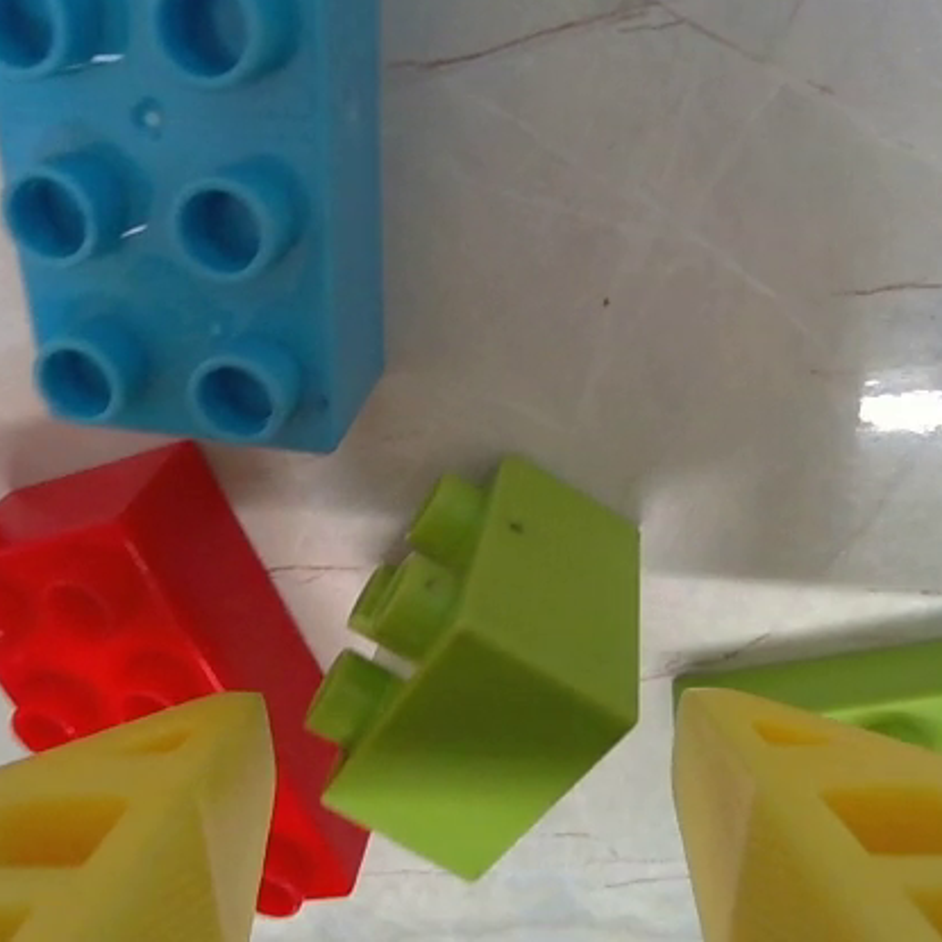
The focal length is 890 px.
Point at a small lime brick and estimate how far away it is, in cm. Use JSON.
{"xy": [500, 682], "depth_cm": 8.1}
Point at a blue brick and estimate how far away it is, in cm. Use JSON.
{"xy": [171, 148], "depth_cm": 7.7}
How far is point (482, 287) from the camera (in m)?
0.10
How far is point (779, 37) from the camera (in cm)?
8.2
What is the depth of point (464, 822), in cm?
9.1
